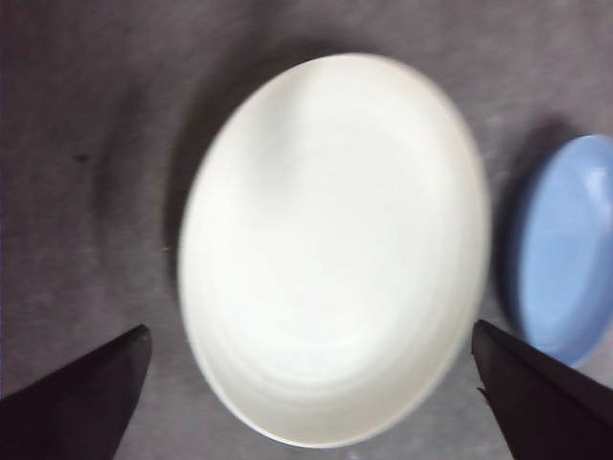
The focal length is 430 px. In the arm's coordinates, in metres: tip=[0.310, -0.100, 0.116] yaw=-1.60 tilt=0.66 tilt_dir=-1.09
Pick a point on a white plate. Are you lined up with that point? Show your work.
White plate: pixel (329, 249)
Spot straight below the gripper: (205, 288)
Gap right in the image ≈ 0.076 m
Gap up in the image ≈ 0.012 m
Image right, in the arm's axes = (cos(yaw), sin(yaw)) = (cos(-1.60), sin(-1.60)) = (-0.029, -1.000)
Image up, in the arm's axes = (-sin(yaw), cos(yaw)) = (1.000, -0.029)
Move = gap right * image right + gap up * image up = 0.076 * (-0.029, -1.000) + 0.012 * (1.000, -0.029) = (0.010, -0.076) m
Target = tip + move = (0.310, -0.100) + (0.010, -0.076) = (0.320, -0.176) m
Length of the move = sqrt(0.010^2 + (-0.076)^2) = 0.077 m
Lined up (within 0.02 m)? 0.077 >= 0.02, so no
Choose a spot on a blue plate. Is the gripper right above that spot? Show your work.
Blue plate: pixel (566, 249)
Spot straight below the gripper: (205, 288)
Gap right in the image ≈ 0.326 m
Gap up in the image ≈ -0.001 m
Image right, in the arm's axes = (cos(yaw), sin(yaw)) = (cos(-1.60), sin(-1.60)) = (-0.029, -1.000)
Image up, in the arm's axes = (-sin(yaw), cos(yaw)) = (1.000, -0.029)
Move = gap right * image right + gap up * image up = 0.326 * (-0.029, -1.000) + (-0.001) * (1.000, -0.029) = (-0.010, -0.326) m
Target = tip + move = (0.310, -0.100) + (-0.010, -0.326) = (0.300, -0.426) m
Length of the move = sqrt((-0.010)^2 + (-0.326)^2) = 0.326 m
Lined up (within 0.02 m)? 0.326 >= 0.02, so no
